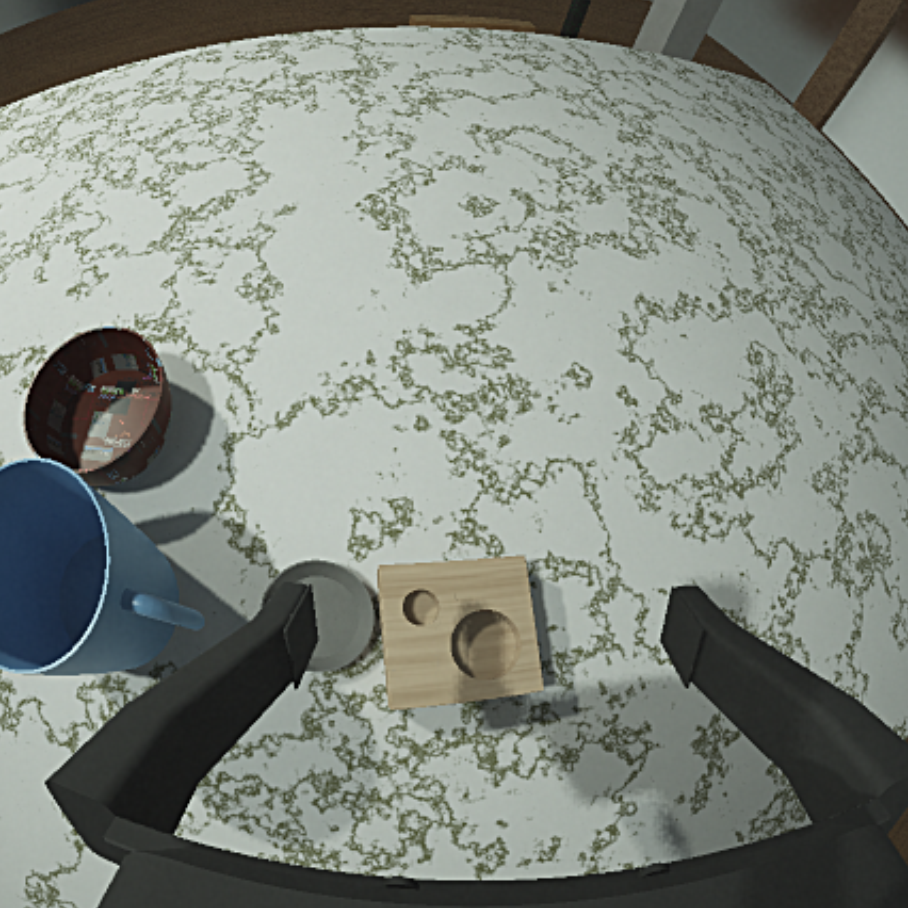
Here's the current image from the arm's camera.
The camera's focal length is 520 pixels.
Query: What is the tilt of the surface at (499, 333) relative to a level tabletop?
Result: 0 deg
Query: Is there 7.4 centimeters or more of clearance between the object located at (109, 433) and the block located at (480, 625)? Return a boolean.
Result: true
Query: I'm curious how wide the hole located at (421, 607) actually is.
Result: 2.1 centimeters
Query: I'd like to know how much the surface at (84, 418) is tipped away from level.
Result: 0 deg
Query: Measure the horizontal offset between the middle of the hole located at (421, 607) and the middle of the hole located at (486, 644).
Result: 4.2 centimeters
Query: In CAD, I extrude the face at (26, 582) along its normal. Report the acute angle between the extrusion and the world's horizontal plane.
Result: 3 deg
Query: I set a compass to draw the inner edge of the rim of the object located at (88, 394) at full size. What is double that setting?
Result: 10.2 centimeters
